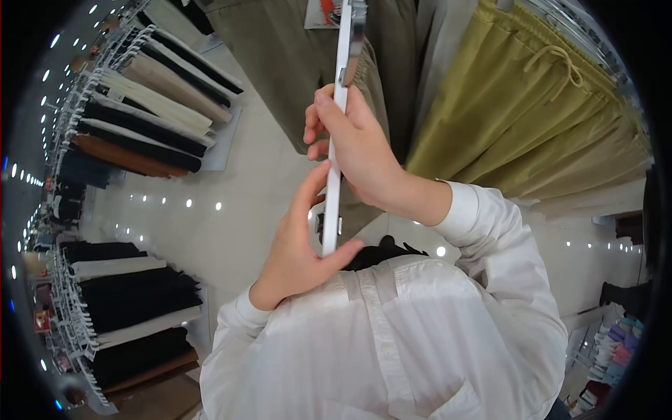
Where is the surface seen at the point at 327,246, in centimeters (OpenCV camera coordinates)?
(-0.5, 2.6, 19.9)

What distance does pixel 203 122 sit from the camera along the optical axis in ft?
4.01

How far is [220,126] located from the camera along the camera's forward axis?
1493 mm

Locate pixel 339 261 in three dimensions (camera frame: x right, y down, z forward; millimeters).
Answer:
(6, 41, 202)

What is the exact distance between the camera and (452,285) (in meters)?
0.20

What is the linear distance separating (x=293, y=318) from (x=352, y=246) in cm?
10.6

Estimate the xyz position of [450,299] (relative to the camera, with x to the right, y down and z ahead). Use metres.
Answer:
(0.120, 0.083, 0.186)

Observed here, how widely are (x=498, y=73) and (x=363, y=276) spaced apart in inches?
14.89

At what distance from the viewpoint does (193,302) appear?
1.48m

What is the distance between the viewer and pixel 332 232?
0.20 m

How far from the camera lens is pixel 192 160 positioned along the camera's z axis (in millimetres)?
1198

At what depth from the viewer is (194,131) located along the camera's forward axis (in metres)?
1.13

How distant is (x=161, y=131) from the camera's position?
37.04 inches

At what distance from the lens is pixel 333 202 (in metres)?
0.19
